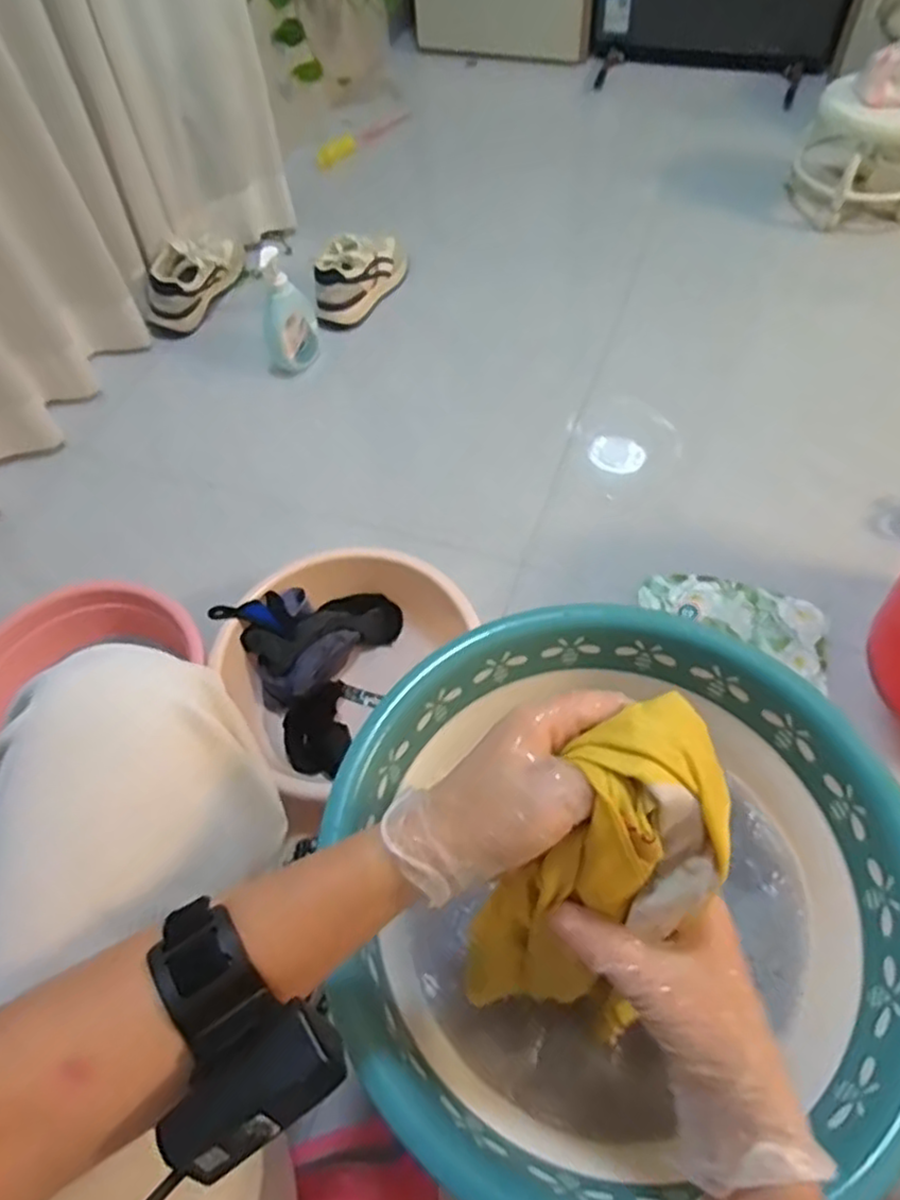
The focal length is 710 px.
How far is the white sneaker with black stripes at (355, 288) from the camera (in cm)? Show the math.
Endpoints: (350, 234), (350, 329)
Physical size ≈ 18.1 cm
Size in the image = 329 - 234 = 95 px
Depth = focal length × physical size / size in the image = 710 × 18.1 / 95 = 135.3 cm
